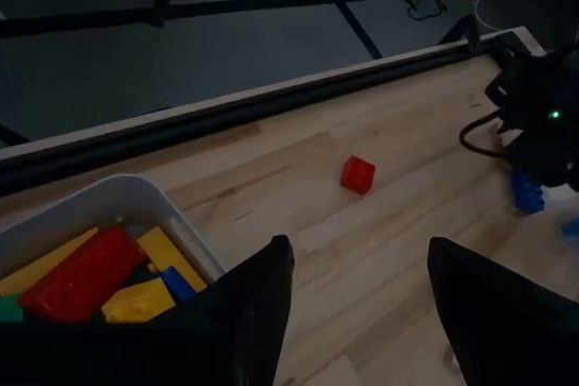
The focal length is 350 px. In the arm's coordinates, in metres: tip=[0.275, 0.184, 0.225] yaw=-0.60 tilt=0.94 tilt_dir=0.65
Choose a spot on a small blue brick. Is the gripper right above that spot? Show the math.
Small blue brick: pixel (177, 284)
Spot straight below the gripper: (240, 342)
Offset right in the image ~ -0.057 m
Offset up in the image ~ 0.026 m
Image right, in the arm's axes = (cos(yaw), sin(yaw)) = (cos(-0.60), sin(-0.60)) = (0.825, -0.565)
Image up, in the arm's axes = (-sin(yaw), cos(yaw)) = (0.565, 0.825)
Move = offset right * image right + offset up * image up = -0.057 * (0.825, -0.565) + 0.026 * (0.565, 0.825) = (-0.032, 0.054) m
New position = tip + move = (0.275, 0.184) + (-0.032, 0.054) = (0.243, 0.238) m
Distance to move = sqrt((-0.032)**2 + 0.054**2) = 0.063 m
Lined up (within 0.02 m)? 0.063 >= 0.02, so no
